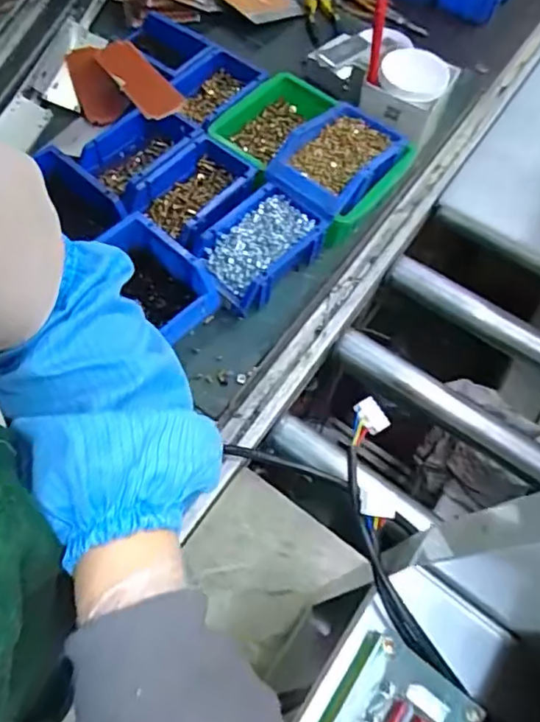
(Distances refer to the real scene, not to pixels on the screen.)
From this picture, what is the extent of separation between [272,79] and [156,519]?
680 mm

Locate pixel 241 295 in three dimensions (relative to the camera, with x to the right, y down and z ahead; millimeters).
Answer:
(-34, -80, 685)

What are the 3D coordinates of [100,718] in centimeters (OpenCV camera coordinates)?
(-6.8, 14.0, 24.5)

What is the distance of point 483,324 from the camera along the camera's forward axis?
0.801 metres

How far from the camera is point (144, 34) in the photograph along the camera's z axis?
2.732ft

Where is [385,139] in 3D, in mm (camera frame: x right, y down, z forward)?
(156, -299, 760)

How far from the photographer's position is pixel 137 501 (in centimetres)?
28.4

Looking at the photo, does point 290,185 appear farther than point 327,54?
No

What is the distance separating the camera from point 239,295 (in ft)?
2.253

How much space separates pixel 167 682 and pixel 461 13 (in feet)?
3.579

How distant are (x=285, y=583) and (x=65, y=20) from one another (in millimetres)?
905

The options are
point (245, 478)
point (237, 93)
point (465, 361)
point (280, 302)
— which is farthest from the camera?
point (465, 361)

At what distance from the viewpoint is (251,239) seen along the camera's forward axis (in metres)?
0.713

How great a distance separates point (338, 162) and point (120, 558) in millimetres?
609

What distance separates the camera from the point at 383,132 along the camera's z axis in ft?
2.516

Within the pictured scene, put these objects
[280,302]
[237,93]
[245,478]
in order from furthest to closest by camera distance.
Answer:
[237,93]
[280,302]
[245,478]

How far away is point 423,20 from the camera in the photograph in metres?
0.961

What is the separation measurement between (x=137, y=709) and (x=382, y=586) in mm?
157

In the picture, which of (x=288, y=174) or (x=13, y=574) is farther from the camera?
(x=288, y=174)

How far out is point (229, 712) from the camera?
24.6 centimetres

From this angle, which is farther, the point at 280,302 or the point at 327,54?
the point at 327,54

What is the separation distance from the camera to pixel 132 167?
0.788m

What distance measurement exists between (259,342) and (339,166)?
0.843 ft
